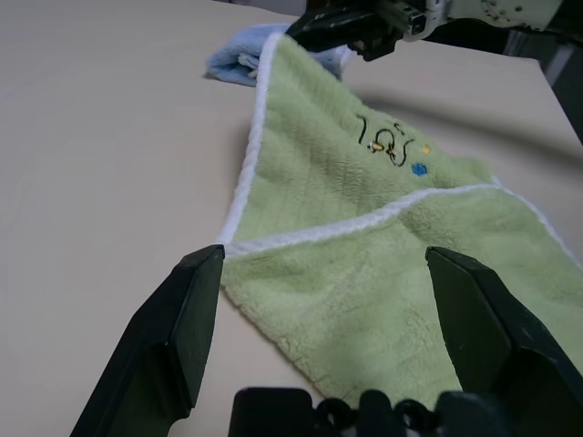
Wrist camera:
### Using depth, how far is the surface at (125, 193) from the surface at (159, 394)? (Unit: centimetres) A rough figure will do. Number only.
21

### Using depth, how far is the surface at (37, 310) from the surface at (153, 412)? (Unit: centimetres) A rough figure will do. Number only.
15

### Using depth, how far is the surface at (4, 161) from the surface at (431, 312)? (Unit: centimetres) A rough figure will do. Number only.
32

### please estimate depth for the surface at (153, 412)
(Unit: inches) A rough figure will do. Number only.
3

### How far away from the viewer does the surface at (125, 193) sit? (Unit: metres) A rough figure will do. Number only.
0.26

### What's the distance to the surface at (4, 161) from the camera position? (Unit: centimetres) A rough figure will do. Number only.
27

